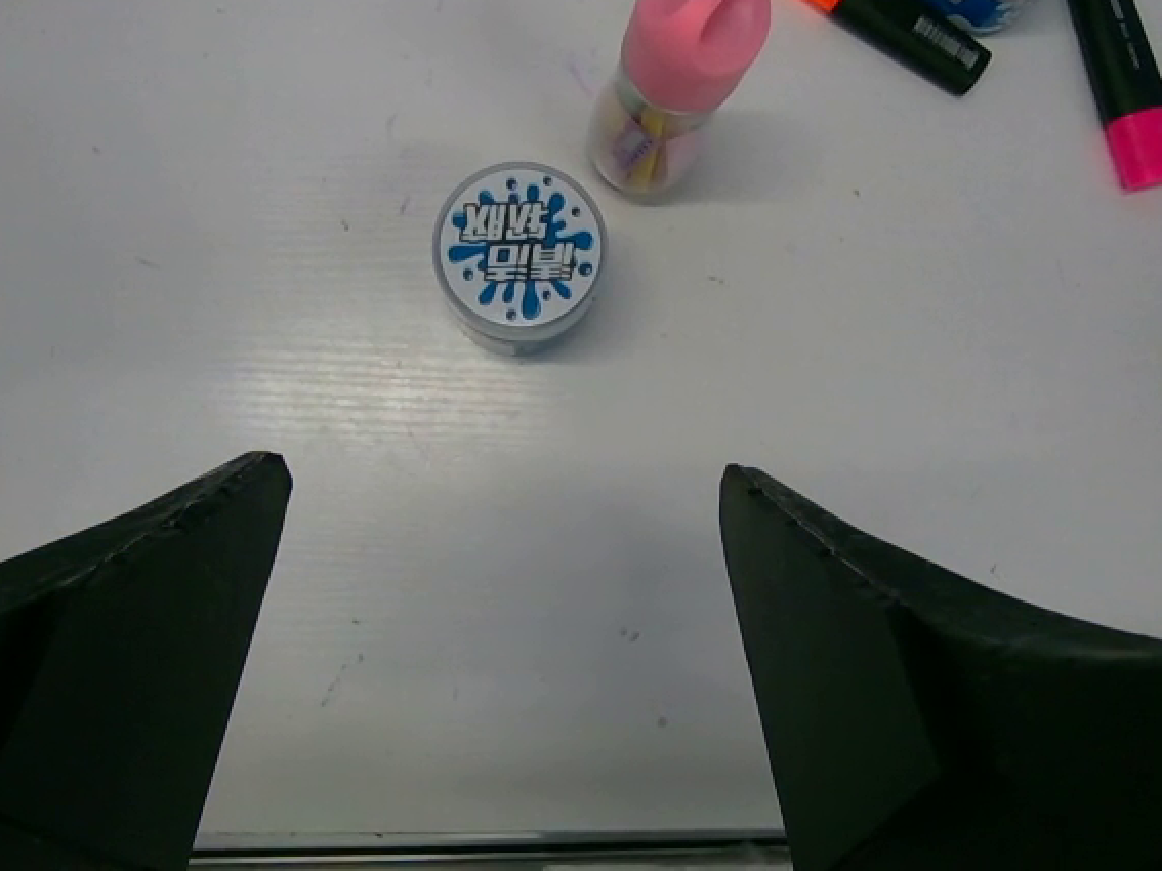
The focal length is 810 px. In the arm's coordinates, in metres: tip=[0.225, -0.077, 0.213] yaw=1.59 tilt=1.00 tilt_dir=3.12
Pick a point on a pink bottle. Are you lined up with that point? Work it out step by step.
Pink bottle: at (701, 19)
Where the gripper would land if it went straight down: (494, 478)
Error right in the picture ≈ 0.059 m
Error up in the picture ≈ 0.132 m
Picture right, in the arm's axes = (cos(yaw), sin(yaw)) = (cos(1.59), sin(1.59)) = (-0.019, 1.000)
Picture up, in the arm's axes = (-sin(yaw), cos(yaw)) = (-1.000, -0.019)
Move = error right × picture right + error up × picture up = 0.059 × (-0.019, 1.000) + 0.132 × (-1.000, -0.019) = (-0.133, 0.056) m
Target = tip + move = (0.225, -0.077) + (-0.133, 0.056) = (0.092, -0.021) m
Distance to move = √((-0.133)² + 0.056²) = 0.144 m
Lined up (within 0.02 m)? 0.144 ≥ 0.02, so no
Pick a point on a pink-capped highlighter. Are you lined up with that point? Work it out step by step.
Pink-capped highlighter: at (1130, 91)
Where the gripper would land if it went straight down: (494, 478)
Error right in the picture ≈ 0.284 m
Error up in the picture ≈ 0.174 m
Picture right, in the arm's axes = (cos(yaw), sin(yaw)) = (cos(1.59), sin(1.59)) = (-0.019, 1.000)
Picture up, in the arm's axes = (-sin(yaw), cos(yaw)) = (-1.000, -0.019)
Move = error right × picture right + error up × picture up = 0.284 × (-0.019, 1.000) + 0.174 × (-1.000, -0.019) = (-0.179, 0.281) m
Target = tip + move = (0.225, -0.077) + (-0.179, 0.281) = (0.046, 0.204) m
Distance to move = √((-0.179)² + 0.281²) = 0.333 m
Lined up (within 0.02 m)? 0.333 ≥ 0.02, so no
